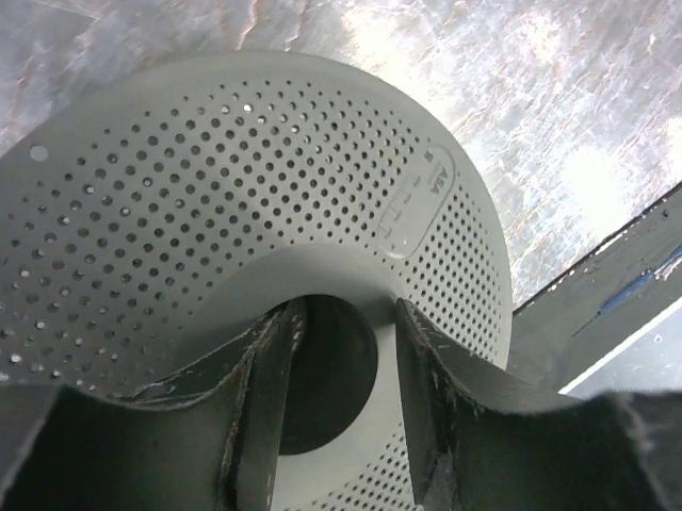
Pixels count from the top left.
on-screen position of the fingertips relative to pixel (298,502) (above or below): above
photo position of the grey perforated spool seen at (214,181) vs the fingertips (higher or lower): higher
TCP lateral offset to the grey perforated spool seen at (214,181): left by 3.6 cm
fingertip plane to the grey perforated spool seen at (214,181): 1.2 cm
